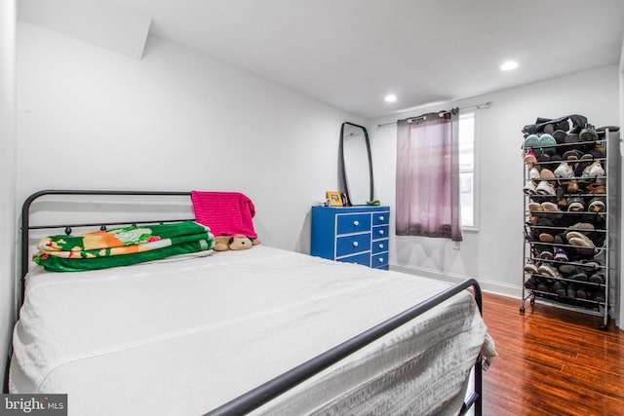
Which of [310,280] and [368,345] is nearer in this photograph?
[368,345]

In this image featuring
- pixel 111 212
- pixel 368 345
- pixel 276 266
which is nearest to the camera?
pixel 368 345

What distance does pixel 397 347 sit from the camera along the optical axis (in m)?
0.86

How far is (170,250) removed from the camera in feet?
6.35

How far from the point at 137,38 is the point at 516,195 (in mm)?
3778

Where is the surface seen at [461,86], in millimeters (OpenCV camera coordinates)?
(1615, -1315, 3143)

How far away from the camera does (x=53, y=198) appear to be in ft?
6.13

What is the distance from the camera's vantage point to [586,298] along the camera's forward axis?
2.49 meters

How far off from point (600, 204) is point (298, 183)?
2.75 metres

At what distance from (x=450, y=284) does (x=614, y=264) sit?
8.06 feet

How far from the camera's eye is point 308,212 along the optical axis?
3.57 m

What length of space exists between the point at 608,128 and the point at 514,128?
2.60 ft

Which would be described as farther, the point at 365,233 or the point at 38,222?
the point at 365,233

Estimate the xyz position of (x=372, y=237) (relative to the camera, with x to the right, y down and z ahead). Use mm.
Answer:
(791, 380, 3781)

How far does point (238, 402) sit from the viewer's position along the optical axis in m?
0.47

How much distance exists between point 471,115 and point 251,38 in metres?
2.69

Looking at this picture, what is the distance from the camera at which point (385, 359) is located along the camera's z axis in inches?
32.3

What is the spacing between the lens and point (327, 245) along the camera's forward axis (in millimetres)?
3271

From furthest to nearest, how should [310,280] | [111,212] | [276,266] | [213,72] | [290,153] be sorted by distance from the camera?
1. [290,153]
2. [213,72]
3. [111,212]
4. [276,266]
5. [310,280]

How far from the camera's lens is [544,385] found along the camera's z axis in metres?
1.66

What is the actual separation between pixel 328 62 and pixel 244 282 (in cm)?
215

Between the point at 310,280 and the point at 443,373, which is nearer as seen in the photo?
the point at 443,373

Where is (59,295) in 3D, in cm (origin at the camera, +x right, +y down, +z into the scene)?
(-104, 36, 120)
